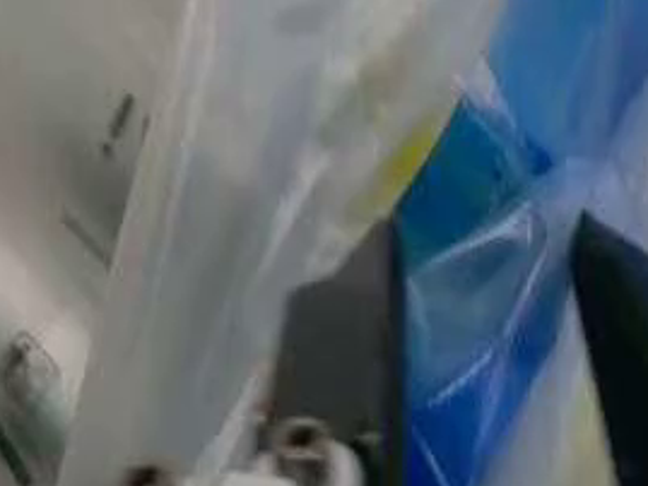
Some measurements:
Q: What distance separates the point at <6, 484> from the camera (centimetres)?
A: about 25.9 centimetres
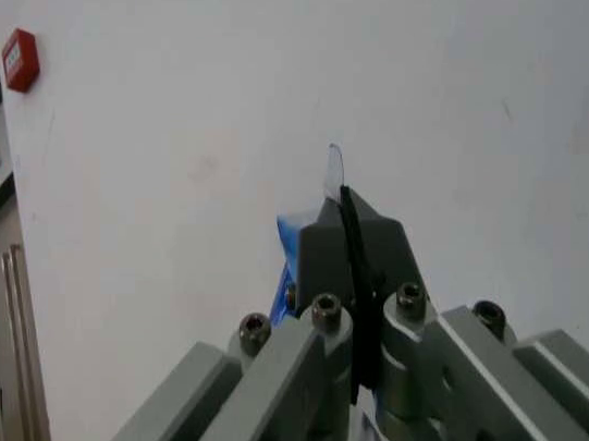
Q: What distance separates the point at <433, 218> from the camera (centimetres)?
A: about 45.6 centimetres
